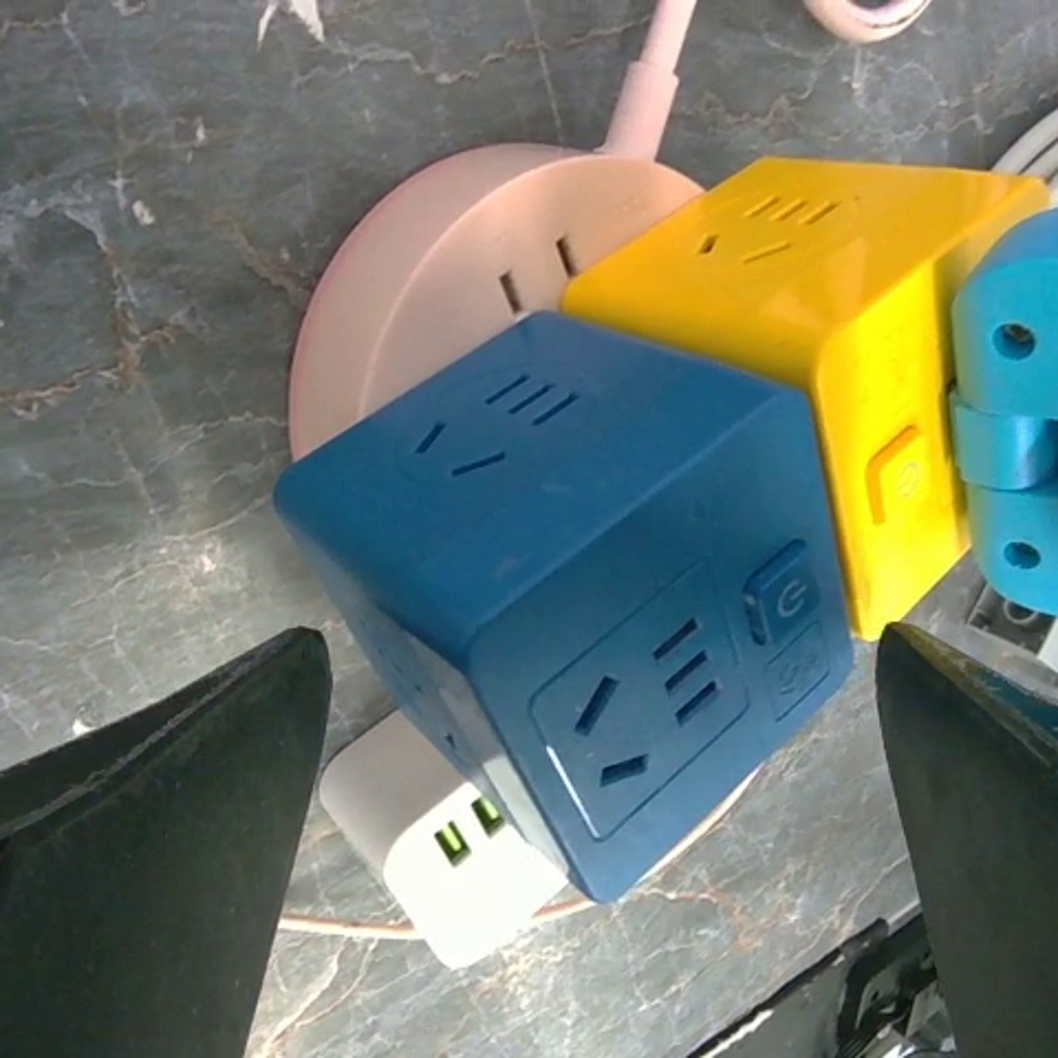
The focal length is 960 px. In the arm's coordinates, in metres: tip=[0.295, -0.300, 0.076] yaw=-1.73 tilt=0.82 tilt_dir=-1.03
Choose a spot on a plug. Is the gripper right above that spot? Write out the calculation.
Plug: at (468, 880)
Where the gripper would land: (597, 651)
Gap right in the picture ~ -0.005 m
Gap up in the picture ~ -0.071 m
Picture right, in the arm's axes = (cos(yaw), sin(yaw)) = (cos(-1.73), sin(-1.73)) = (-0.159, -0.987)
Picture up, in the arm's axes = (-sin(yaw), cos(yaw)) = (0.987, -0.159)
Move = gap right * picture right + gap up * picture up = -0.005 * (-0.159, -0.987) + (-0.071) * (0.987, -0.159) = (-0.069, 0.016) m
Target = tip + move = (0.295, -0.300) + (-0.069, 0.016) = (0.226, -0.284) m
Length of the move = sqrt((-0.069)**2 + 0.016**2) = 0.071 m
Lined up (within 0.02 m)? 0.071 >= 0.02, so no
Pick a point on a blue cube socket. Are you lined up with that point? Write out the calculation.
Blue cube socket: at (565, 530)
Where the gripper would land: (597, 651)
Gap right in the picture ~ -0.018 m
Gap up in the picture ~ 0.031 m
Picture right, in the arm's axes = (cos(yaw), sin(yaw)) = (cos(-1.73), sin(-1.73)) = (-0.159, -0.987)
Picture up, in the arm's axes = (-sin(yaw), cos(yaw)) = (0.987, -0.159)
Move = gap right * picture right + gap up * picture up = -0.018 * (-0.159, -0.987) + 0.031 * (0.987, -0.159) = (0.033, 0.013) m
Target = tip + move = (0.295, -0.300) + (0.033, 0.013) = (0.328, -0.287) m
Length of the move = sqrt(0.033**2 + 0.013**2) = 0.035 m
Lined up (within 0.02 m)? 0.035 >= 0.02, so no
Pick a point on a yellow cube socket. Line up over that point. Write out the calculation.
Yellow cube socket: at (792, 281)
Where the gripper would land: (597, 651)
Gap right in the picture ~ 0.032 m
Gap up in the picture ~ 0.055 m
Picture right, in the arm's axes = (cos(yaw), sin(yaw)) = (cos(-1.73), sin(-1.73)) = (-0.159, -0.987)
Picture up, in the arm's axes = (-sin(yaw), cos(yaw)) = (0.987, -0.159)
Move = gap right * picture right + gap up * picture up = 0.032 * (-0.159, -0.987) + 0.055 * (0.987, -0.159) = (0.049, -0.040) m
Target = tip + move = (0.295, -0.300) + (0.049, -0.040) = (0.344, -0.340) m
Length of the move = sqrt(0.049**2 + (-0.040)**2) = 0.063 m
Already lined up (within 0.02 m)? 0.063 >= 0.02, so no
